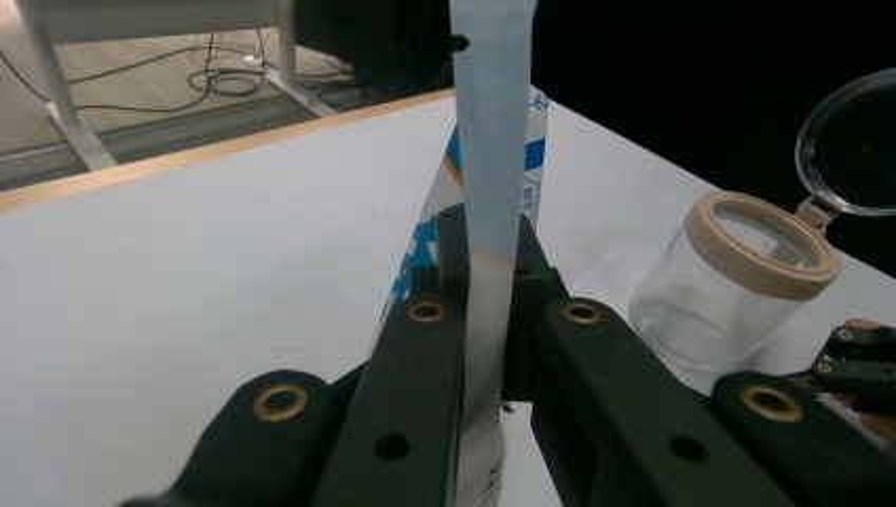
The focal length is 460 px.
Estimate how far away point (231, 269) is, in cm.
28.5
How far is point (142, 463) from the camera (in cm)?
19.5
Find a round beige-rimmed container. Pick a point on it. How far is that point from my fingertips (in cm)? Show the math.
Where the fingertips would meet: pixel (468, 233), depth ≈ 10.8 cm
Round beige-rimmed container: pixel (749, 263), depth ≈ 24.0 cm
Forward = object depth − fingertip depth = 24.0 − 10.8 = 13.2 cm
Right of the fingertips ≈ 15.4 cm
Down from the fingertips ≈ 1.0 cm
Total distance = √(forward² + right² + down²) = √(13.2² + 15.4² + 1.0²) = 20.3 cm
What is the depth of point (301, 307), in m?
0.274
